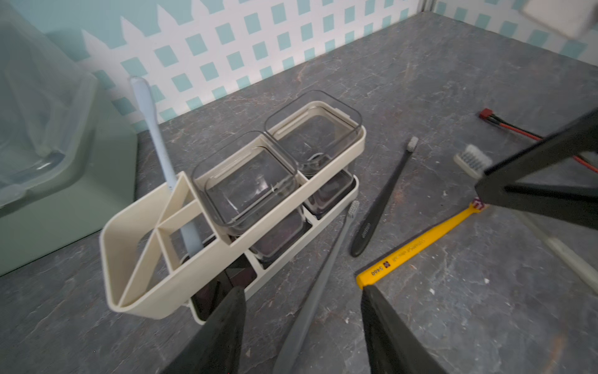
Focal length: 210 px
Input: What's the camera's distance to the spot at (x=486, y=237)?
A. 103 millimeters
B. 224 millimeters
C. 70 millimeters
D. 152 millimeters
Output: B. 224 millimeters
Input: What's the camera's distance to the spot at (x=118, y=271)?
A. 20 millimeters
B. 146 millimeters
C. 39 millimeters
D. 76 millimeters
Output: B. 146 millimeters
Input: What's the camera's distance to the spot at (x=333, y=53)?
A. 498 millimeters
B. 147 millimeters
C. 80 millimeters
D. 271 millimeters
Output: A. 498 millimeters
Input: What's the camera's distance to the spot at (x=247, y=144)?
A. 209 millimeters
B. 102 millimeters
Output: A. 209 millimeters
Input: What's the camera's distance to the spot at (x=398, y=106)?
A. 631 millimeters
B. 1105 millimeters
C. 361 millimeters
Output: C. 361 millimeters
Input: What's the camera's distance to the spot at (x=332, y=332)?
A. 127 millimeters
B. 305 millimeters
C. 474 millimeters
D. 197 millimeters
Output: D. 197 millimeters
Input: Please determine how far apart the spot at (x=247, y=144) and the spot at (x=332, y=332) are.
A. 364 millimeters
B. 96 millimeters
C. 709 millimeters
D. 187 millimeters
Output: D. 187 millimeters
